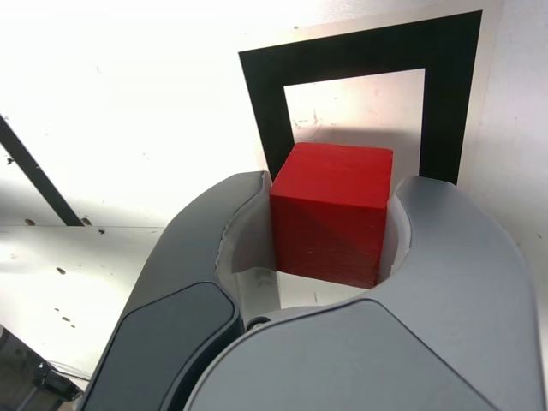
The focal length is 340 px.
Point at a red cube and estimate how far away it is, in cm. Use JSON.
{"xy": [330, 192], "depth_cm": 11.1}
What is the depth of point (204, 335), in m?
0.065
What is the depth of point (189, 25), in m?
0.150
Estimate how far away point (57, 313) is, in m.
0.406
